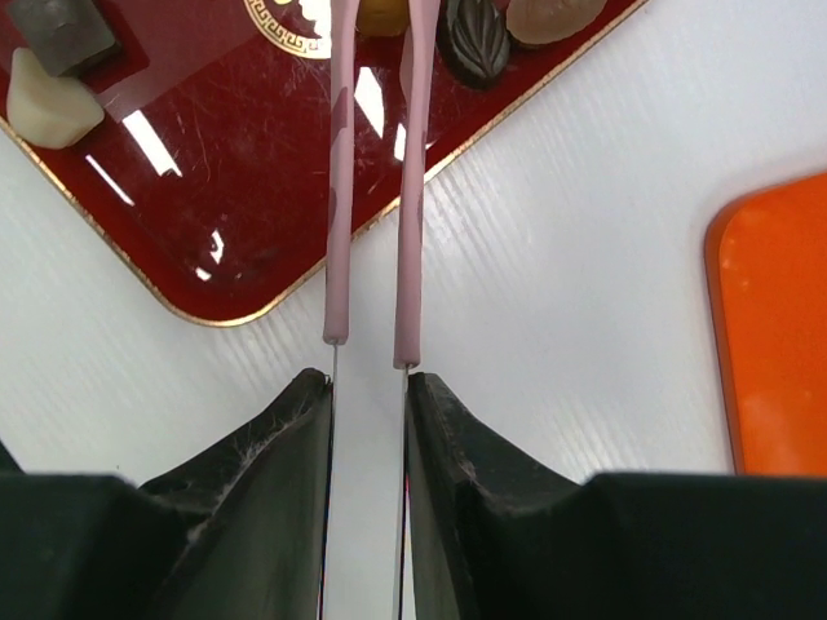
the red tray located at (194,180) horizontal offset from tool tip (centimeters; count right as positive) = -6.9
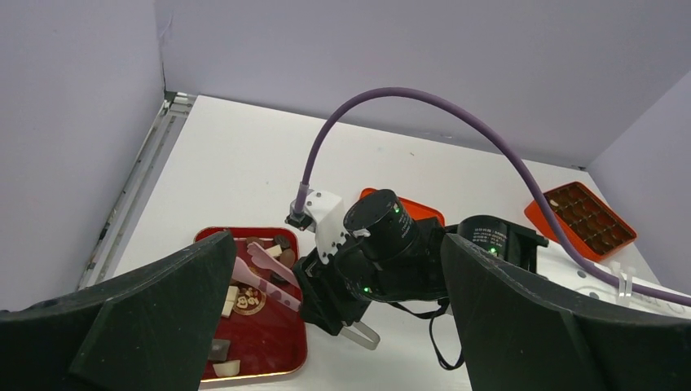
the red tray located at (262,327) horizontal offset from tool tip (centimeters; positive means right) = -12.6
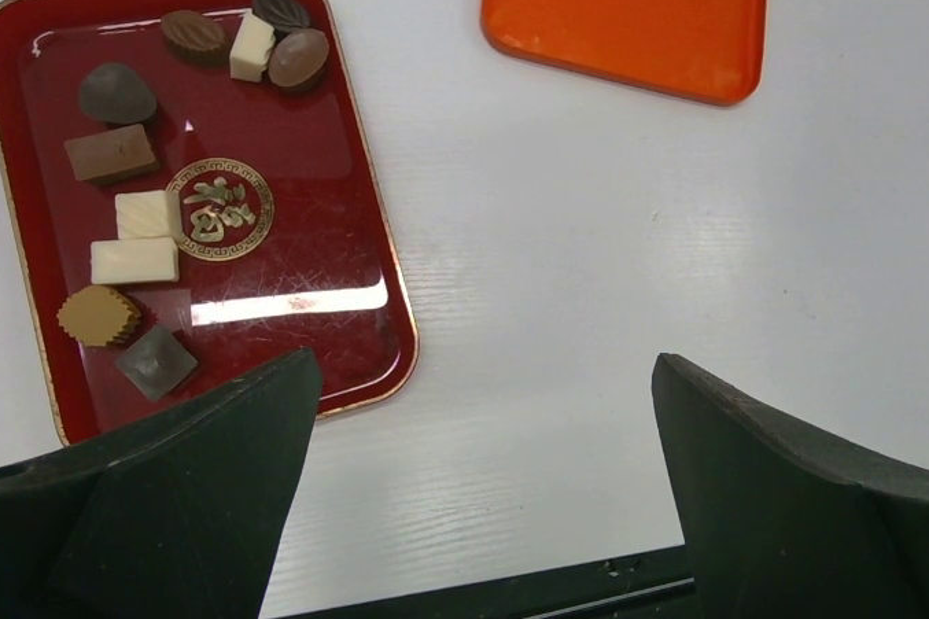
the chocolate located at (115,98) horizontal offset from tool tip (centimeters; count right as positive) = -18.8
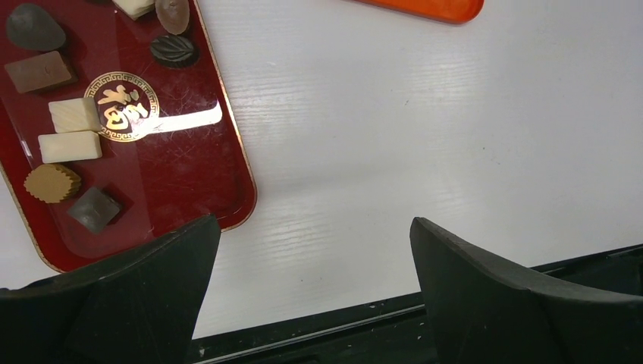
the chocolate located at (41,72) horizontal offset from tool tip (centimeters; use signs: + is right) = -20.1
